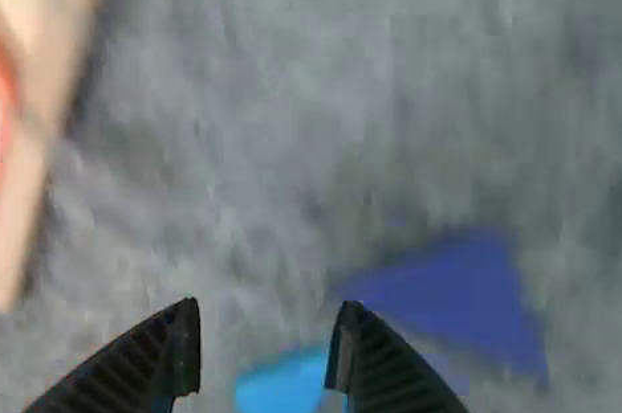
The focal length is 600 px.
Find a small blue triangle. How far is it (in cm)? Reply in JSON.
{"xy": [455, 293], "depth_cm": 16.3}
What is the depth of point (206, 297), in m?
0.172
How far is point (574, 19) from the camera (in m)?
0.153
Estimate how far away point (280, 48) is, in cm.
15.2
